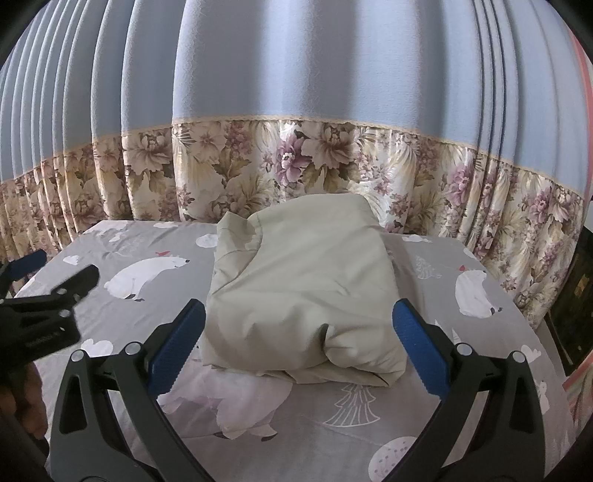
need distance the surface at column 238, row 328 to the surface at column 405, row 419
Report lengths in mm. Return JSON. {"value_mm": 184}
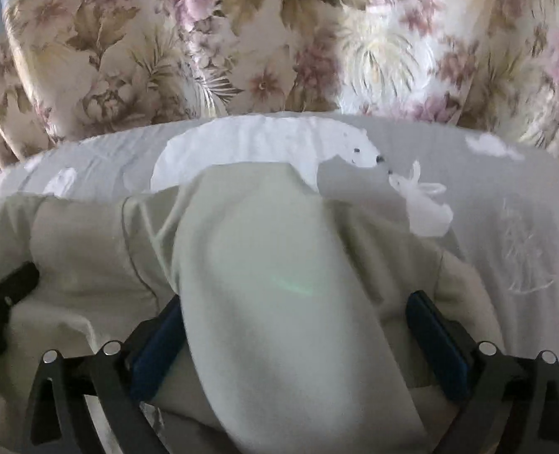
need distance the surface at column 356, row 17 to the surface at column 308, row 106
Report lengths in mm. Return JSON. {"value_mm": 149}
